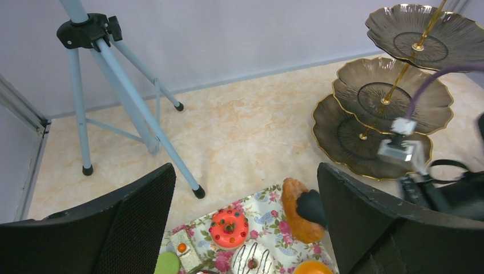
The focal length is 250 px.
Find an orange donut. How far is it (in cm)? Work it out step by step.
Position in the image: (229, 225)
Edge pixels: (228, 209), (228, 249)
Size in the image = 249 - 209 = 40 px
Real size ≈ 6.4 cm
Distance from the camera = focal length · real size / size in the image = 250 · 6.4 / 40 = 40.0 cm
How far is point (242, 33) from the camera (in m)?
0.62
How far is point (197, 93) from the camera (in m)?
0.66
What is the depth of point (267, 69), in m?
0.72
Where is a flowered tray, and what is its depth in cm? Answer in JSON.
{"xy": [261, 206], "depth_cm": 46.7}
